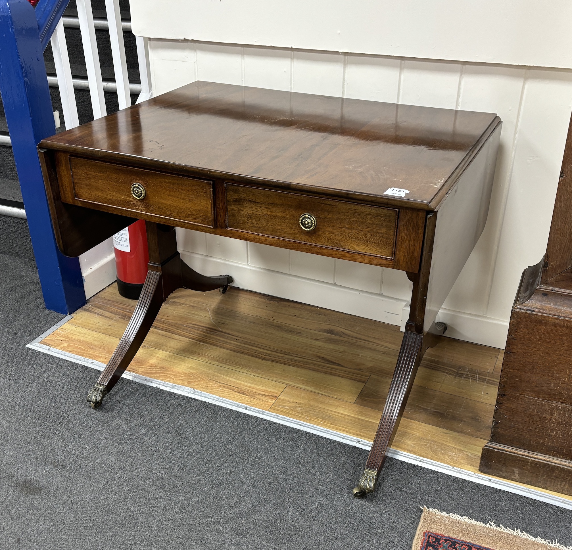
Input: Camera-to-red fire extinguisher range?
[a] 18.5 feet
[b] 9.0 feet
Output: [b]
Input: Would the reeded table leg located at (152, 301) be farther from the viewpoint than the wooden drawer located at (325, 214)?
[a] Yes
[b] No
Output: [a]
Input: i need the depth for point (494, 93)
[a] 7.5 feet
[b] 11.9 feet
Output: [a]
Input: Distance from the reeded table leg located at (152, 301) to the red fire extinguisher located at (131, 259)?
[a] 1.1 feet
[b] 2.4 feet
Output: [a]
Input: In this image, which is closer: point (103, 299) or point (288, 148)?
[a] point (288, 148)
[b] point (103, 299)
Output: [a]
Input: What distance is point (23, 286) from the camera at?
[a] 5.1 feet
[b] 9.3 feet
Output: [b]
Input: Find the distance between point (494, 93) and the wooden drawer located at (325, 214).
[a] 2.2 feet
[b] 4.2 feet
[c] 8.3 feet
Output: [a]
